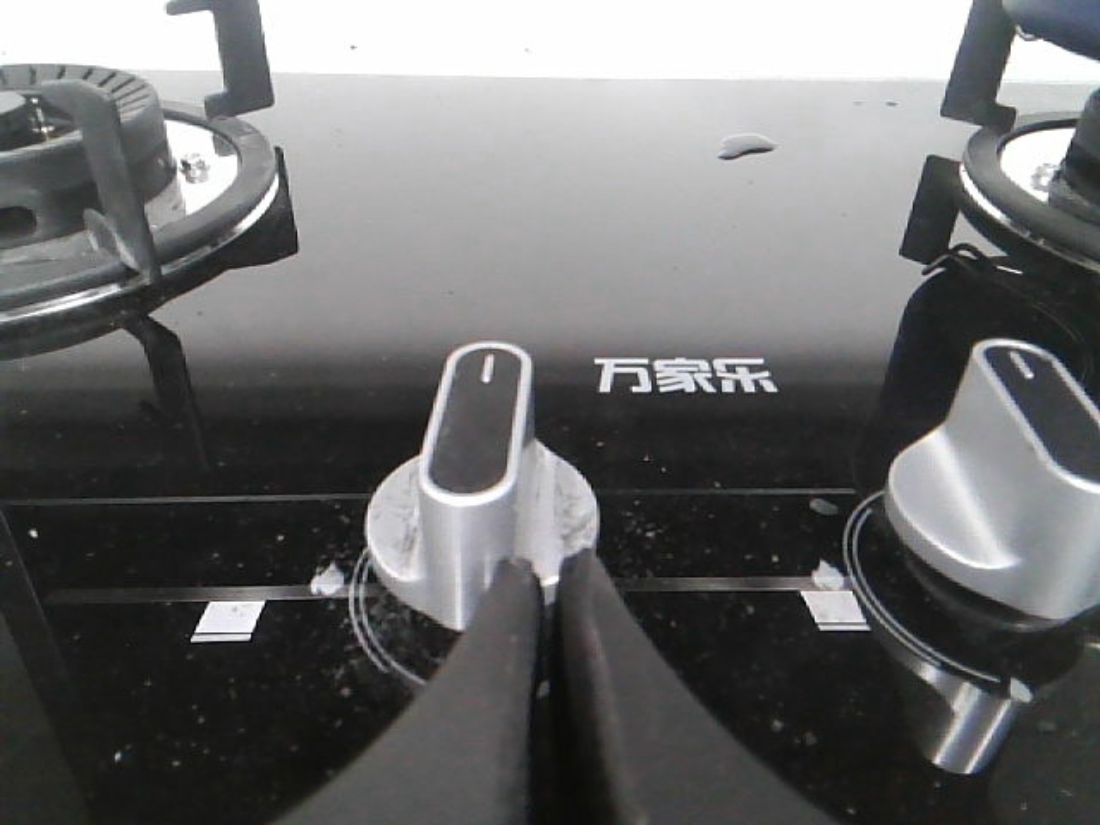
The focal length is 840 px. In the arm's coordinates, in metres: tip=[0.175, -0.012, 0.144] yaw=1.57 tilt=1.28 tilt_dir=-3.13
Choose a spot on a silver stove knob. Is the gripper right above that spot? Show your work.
Silver stove knob: at (478, 473)
Where the gripper would land: (546, 782)
Error right in the image ≈ -0.011 m
Error up in the image ≈ 0.023 m
Image right, in the arm's axes = (cos(yaw), sin(yaw)) = (cos(1.57), sin(1.57)) = (0.001, 1.000)
Image up, in the arm's axes = (-sin(yaw), cos(yaw)) = (-1.000, 0.001)
Move = error right × image right + error up × image up = -0.011 × (0.001, 1.000) + 0.023 × (-1.000, 0.001) = (-0.023, -0.011) m
Goal = tip + move = (0.175, -0.012) + (-0.023, -0.011) = (0.152, -0.023) m
Length of the move = √((-0.023)² + (-0.011)²) = 0.025 m
Lined up (within 0.02 m)? 0.025 ≥ 0.02, so no
